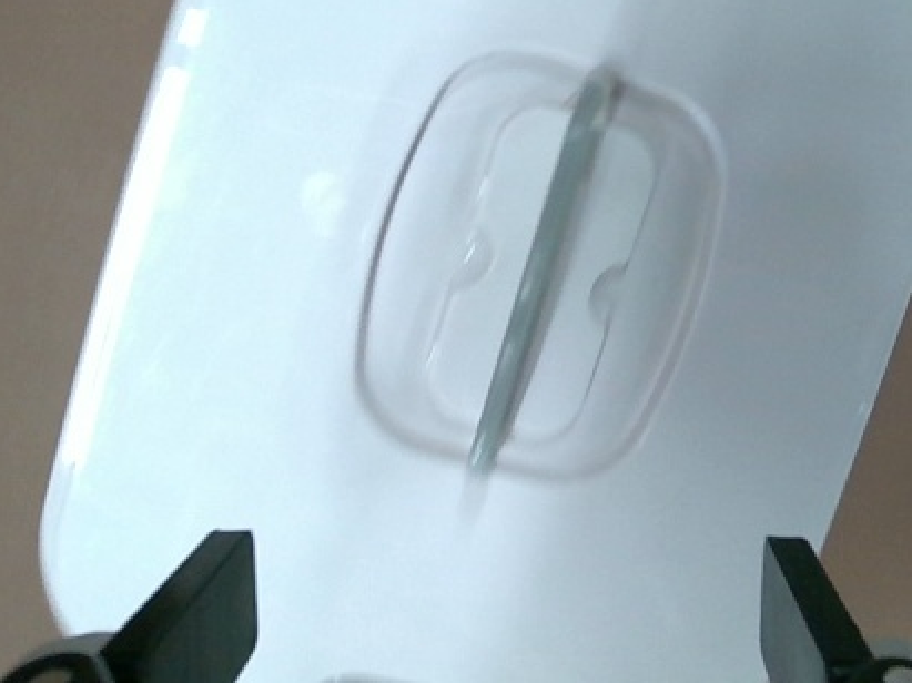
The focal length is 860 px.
How far ahead of the fingertips is the lid located at (291, 131), measured along the gripper's pointing direction? (Unit: inches)
Approx. 3.5 inches.
In the picture from the camera on the wrist, what's the up/down difference between the lid located at (291, 131) and the gripper's direction line? (Unit: inches)
Just 3.3 inches up.
I need to center on the lid located at (291, 131). Shift left or right?
Looks like left.
